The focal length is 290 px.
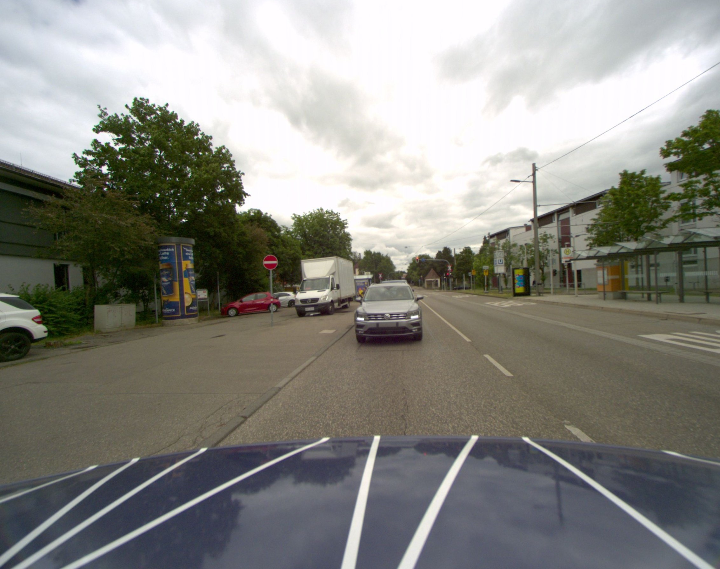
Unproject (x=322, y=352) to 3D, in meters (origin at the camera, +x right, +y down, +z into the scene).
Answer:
(-0.96, 1.77, 7.54)

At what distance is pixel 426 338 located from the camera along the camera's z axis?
340 inches

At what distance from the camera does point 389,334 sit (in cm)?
708

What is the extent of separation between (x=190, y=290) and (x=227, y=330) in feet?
11.4

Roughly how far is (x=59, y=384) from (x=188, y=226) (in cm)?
1616

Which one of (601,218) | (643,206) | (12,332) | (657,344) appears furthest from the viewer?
(601,218)

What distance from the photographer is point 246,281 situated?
25826 millimetres

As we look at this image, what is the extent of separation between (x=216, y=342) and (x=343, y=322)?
5225 millimetres

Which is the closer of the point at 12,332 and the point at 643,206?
the point at 12,332

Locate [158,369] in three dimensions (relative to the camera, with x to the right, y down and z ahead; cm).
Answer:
(-443, 190, 666)

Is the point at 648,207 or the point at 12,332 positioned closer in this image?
the point at 12,332

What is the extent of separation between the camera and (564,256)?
18028 millimetres

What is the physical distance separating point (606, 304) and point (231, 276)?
26.9m

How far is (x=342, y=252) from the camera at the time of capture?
54.8 meters

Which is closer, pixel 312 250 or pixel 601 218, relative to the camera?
pixel 601 218

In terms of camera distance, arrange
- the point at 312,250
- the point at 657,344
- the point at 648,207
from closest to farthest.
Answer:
the point at 657,344, the point at 648,207, the point at 312,250

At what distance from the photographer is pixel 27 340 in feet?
27.3

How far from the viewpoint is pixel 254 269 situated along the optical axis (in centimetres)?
2435

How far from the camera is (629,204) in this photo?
20900mm

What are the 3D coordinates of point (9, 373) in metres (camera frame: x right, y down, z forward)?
(-8.25, 2.11, 7.33)

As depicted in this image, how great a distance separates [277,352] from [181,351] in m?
3.14

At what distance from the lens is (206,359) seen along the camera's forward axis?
24.1ft

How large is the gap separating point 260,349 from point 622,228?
33233 millimetres
